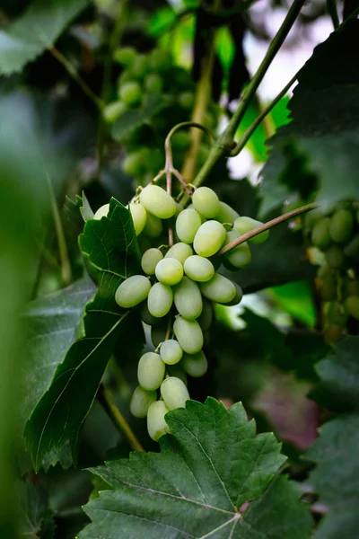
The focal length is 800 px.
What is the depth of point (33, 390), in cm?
42.4
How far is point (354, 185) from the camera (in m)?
0.318
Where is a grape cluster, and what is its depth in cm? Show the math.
Pixel: (179, 289)
Endpoints: (154, 438), (199, 187)
Size in the image = √((199 − 154)² + (438 − 187)²) = 255 px
Real size ≈ 13.5 cm
Depth = focal length × real size ÷ size in the image = 800 × 13.5 ÷ 255 = 42.4 cm
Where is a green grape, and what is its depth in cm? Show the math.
Pixel: (188, 298)
Endpoints: (184, 277), (191, 318)
Size in the image = √((191 − 184)² + (318 − 277)²) = 42 px
Real size ≈ 2.2 cm
Depth = focal length × real size ÷ size in the image = 800 × 2.2 ÷ 42 = 41.9 cm
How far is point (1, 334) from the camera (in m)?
0.235
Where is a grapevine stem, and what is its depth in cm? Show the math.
Pixel: (265, 228)
Endpoints: (214, 257), (315, 204)
Size in the image = √((315 − 214)² + (257 − 204)²) = 114 px
Real size ≈ 6.0 cm
Depth = focal length × real size ÷ size in the image = 800 × 6.0 ÷ 114 = 42.1 cm
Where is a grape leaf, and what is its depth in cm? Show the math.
Pixel: (94, 344)
Endpoints: (38, 468), (124, 207)
Size in the image = √((124 − 38)² + (468 − 207)²) = 275 px
Real size ≈ 14.2 cm
Depth = focal length × real size ÷ size in the image = 800 × 14.2 ÷ 275 = 41.3 cm
